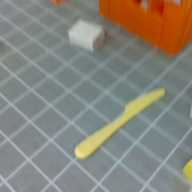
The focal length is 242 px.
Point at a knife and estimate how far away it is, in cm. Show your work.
Pixel: (119, 122)
Endpoints: (75, 156), (160, 88)
Size in the image = sqrt((160 - 75)^2 + (156 - 88)^2) = 109 px
Actual size ≈ 17.8 cm
Depth = focal length * actual size / size in the image = 242 * 17.8 / 109 = 39.5 cm
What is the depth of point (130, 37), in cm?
48.6
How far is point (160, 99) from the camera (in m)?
0.401
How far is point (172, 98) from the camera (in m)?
0.403
